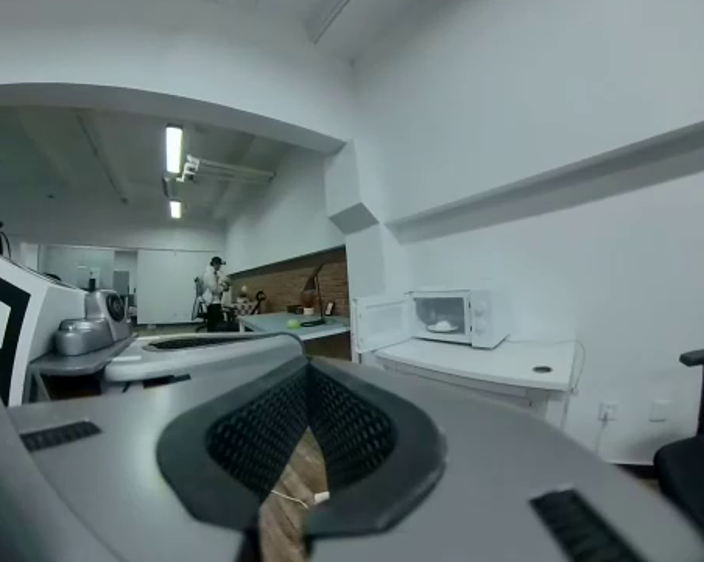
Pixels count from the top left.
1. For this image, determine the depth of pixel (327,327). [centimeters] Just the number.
191.7
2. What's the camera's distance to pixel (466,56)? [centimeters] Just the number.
98.9
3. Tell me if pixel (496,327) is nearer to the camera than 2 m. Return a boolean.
True
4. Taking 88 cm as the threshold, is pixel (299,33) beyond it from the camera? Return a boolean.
True
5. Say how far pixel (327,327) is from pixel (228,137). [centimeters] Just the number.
308.9
